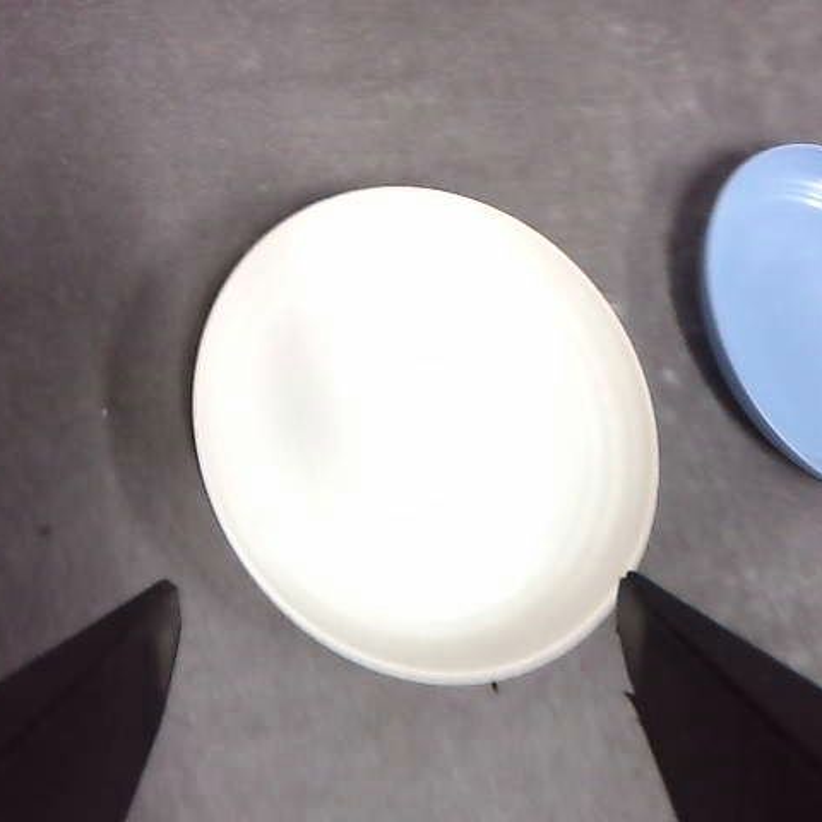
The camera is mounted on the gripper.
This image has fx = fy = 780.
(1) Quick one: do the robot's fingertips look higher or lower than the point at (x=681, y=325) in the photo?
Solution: In the photo, the robot's fingertips appear lower than the point at (x=681, y=325).
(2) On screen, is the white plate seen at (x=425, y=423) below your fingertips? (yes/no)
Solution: No.
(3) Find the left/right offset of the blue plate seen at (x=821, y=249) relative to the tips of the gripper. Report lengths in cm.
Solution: It comes to 23.8 centimeters right.
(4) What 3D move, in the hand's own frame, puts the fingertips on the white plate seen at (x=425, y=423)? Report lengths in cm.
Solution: Go 0.9 centimeters right, 5.1 centimeters down and 20.6 centimeters forward.
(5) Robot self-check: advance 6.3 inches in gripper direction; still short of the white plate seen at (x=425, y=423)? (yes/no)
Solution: Yes
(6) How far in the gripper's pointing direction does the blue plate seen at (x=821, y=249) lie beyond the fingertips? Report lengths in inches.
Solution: Close to 13.6 inches.
